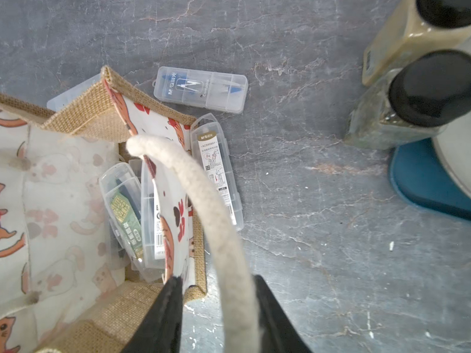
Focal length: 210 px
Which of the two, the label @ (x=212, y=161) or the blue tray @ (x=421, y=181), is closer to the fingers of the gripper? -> The label
